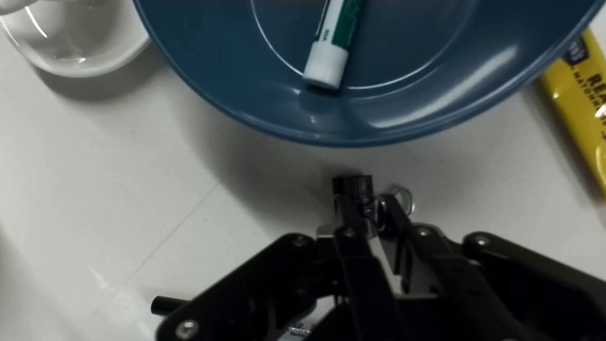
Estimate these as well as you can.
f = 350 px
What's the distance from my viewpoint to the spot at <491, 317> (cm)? Close to 8 centimeters.
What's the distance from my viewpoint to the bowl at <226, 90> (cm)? Close to 15 centimeters.
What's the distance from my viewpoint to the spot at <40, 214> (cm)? Close to 23 centimeters.
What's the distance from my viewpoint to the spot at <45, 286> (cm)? Close to 24 centimeters.
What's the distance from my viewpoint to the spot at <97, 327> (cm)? Close to 23 centimeters.
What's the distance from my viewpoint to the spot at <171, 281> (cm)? Close to 21 centimeters.
